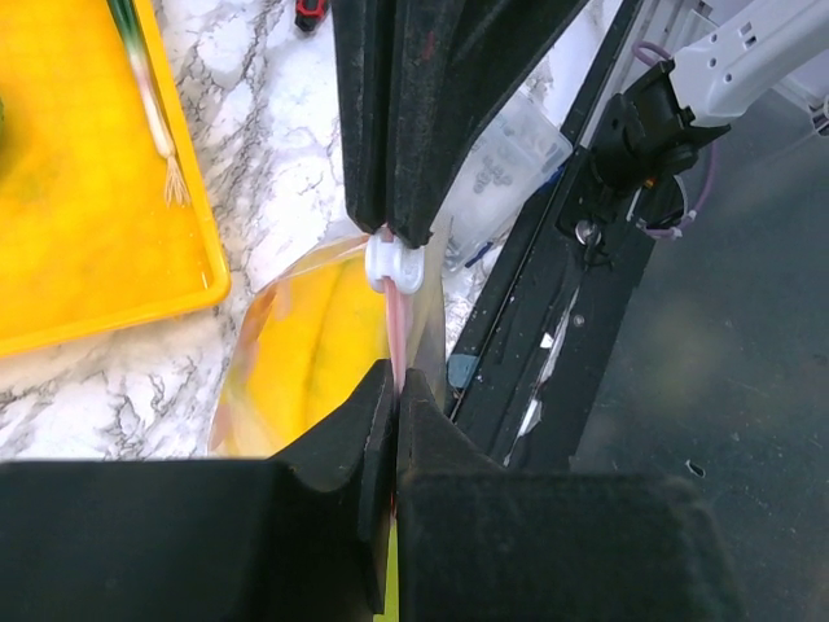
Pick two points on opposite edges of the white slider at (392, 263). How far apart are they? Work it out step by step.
Physical size ~ 1.3 cm
Opposite edges: (366, 261), (424, 266)
Apparent size = sqrt((424 - 366)**2 + (266 - 261)**2) = 58 px
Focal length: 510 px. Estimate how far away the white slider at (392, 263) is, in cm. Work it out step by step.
Distance from the camera = focal length * physical size / apparent size = 510 * 1.3 / 58 = 11.4 cm
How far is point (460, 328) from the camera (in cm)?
49.1
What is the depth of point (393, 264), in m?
0.116
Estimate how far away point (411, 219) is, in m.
0.104
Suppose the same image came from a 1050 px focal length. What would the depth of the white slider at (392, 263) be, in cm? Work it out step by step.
Distance from the camera = focal length * physical size / apparent size = 1050 * 1.3 / 58 = 23.5 cm
